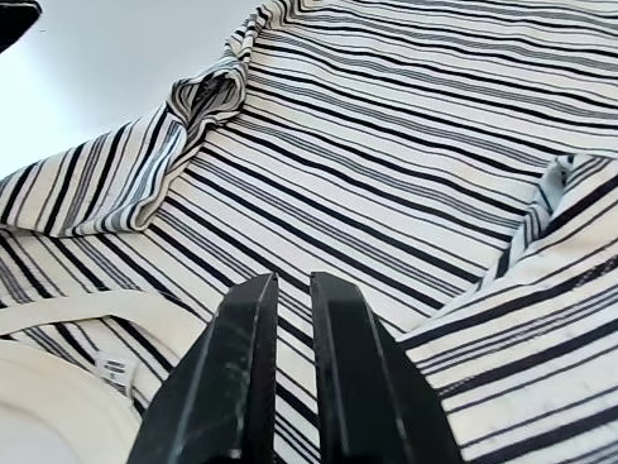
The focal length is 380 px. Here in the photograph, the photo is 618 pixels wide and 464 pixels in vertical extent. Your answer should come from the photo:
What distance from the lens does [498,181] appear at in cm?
17.7

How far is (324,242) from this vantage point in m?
0.179

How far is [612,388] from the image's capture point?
0.359 ft

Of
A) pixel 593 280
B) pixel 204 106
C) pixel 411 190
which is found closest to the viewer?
pixel 593 280

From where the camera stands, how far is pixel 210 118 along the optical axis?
24.4 centimetres

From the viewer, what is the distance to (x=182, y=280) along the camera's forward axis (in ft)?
0.591

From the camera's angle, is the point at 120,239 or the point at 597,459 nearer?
the point at 597,459

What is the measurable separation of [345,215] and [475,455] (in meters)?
0.111

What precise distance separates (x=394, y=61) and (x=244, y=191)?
13.3cm

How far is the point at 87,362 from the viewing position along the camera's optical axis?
16.0cm

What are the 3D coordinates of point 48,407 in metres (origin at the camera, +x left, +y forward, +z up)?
(0.107, 0.151, -0.072)

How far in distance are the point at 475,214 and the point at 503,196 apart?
0.015m

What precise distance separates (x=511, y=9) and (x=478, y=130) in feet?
0.380

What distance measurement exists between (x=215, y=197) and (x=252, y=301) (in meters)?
0.144

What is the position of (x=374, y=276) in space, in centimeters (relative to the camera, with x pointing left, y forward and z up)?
(-2.8, 16.1, -1.9)

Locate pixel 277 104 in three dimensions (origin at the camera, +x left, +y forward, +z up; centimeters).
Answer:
(2.1, 25.6, 8.3)

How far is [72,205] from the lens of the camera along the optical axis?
213mm

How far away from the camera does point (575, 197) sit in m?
0.150

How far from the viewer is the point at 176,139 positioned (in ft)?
0.769

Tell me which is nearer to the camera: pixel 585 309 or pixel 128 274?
pixel 585 309

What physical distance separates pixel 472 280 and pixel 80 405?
0.164m

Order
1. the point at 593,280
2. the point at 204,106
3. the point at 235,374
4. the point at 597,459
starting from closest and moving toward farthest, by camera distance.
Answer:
the point at 235,374
the point at 597,459
the point at 593,280
the point at 204,106

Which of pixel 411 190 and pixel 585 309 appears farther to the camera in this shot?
pixel 411 190
